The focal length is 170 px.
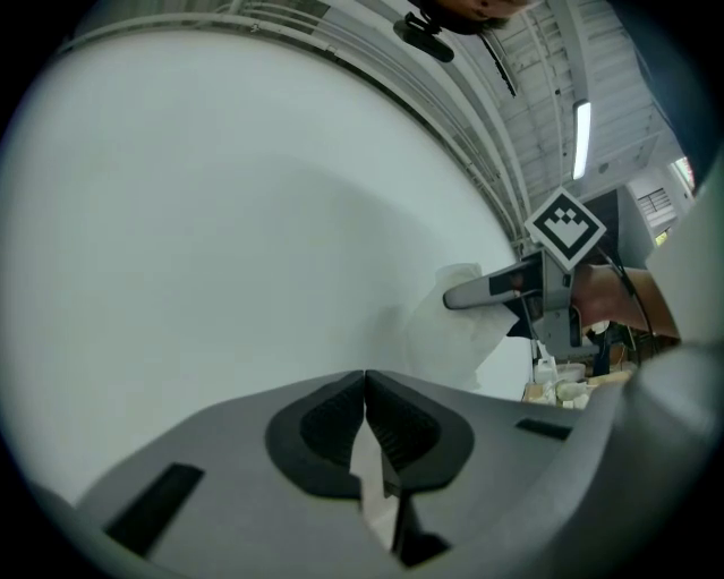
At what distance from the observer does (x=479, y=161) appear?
3.769ft

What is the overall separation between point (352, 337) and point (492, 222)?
5.801ft

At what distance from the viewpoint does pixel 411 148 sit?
0.494 metres

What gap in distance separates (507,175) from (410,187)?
1731mm

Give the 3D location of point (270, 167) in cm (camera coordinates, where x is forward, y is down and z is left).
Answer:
(16.1, -14.4, 10.8)

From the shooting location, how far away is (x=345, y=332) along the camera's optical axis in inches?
6.67

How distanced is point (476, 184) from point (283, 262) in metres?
2.042

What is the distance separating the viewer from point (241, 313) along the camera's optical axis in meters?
0.118

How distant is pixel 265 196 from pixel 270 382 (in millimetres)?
176

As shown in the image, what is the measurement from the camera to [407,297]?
9.56 inches

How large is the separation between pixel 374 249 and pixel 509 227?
318.8 cm

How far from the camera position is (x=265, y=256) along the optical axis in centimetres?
14.0

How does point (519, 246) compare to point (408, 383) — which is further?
point (519, 246)

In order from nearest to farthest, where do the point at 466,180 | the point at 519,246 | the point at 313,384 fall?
the point at 313,384 < the point at 466,180 < the point at 519,246

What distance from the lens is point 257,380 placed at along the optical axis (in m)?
0.112

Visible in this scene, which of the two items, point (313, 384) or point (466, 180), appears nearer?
point (313, 384)

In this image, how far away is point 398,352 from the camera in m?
0.206

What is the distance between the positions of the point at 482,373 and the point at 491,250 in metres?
0.722

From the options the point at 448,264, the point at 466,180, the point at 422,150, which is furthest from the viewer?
the point at 466,180

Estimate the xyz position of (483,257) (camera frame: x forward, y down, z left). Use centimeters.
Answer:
(61.8, -13.2, -50.5)

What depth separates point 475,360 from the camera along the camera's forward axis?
16.5 cm

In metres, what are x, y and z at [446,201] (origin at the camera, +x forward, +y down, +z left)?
(0.521, -0.309, -0.296)

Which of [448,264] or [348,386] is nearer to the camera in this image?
[348,386]
